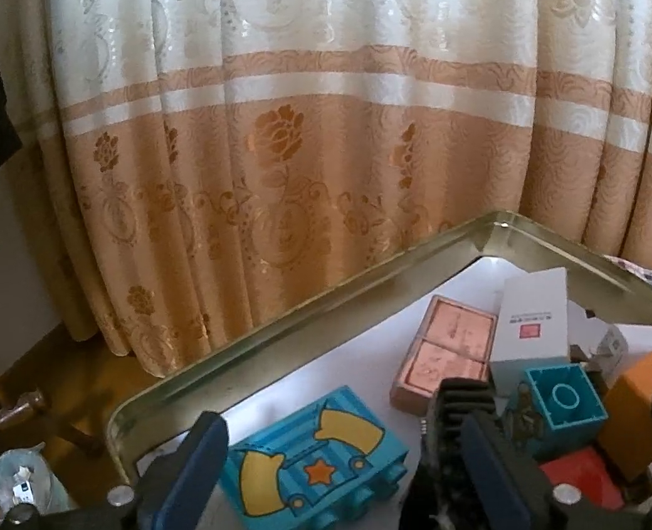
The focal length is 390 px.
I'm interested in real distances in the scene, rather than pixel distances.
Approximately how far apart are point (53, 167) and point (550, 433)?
0.963 m

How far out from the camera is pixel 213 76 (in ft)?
1.645

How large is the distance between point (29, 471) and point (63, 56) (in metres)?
0.798

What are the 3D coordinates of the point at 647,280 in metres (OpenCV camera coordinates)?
(0.309, 0.002, 0.273)

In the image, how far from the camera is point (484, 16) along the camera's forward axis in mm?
332

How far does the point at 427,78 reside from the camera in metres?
0.420

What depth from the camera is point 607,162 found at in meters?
0.314

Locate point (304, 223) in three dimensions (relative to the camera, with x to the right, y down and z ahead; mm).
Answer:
(-33, -62, 573)

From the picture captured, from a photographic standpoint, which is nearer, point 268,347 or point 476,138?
point 268,347

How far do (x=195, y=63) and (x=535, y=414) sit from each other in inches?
22.92

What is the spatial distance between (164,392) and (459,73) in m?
0.453

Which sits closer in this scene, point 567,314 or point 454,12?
point 567,314

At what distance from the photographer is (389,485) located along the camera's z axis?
0.119 metres

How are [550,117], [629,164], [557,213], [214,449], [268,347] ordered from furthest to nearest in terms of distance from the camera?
1. [557,213]
2. [550,117]
3. [629,164]
4. [268,347]
5. [214,449]

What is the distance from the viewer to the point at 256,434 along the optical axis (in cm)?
12.4

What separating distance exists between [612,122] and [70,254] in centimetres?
108.6

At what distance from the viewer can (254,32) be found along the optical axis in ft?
1.370

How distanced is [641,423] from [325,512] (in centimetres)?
13.0

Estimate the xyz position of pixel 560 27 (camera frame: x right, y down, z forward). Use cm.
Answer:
(23.2, -25.6, 28.3)

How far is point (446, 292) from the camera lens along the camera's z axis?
0.800 feet

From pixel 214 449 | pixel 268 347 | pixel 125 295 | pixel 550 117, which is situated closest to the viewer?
pixel 214 449

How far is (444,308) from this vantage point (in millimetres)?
205

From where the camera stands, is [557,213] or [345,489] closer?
[345,489]
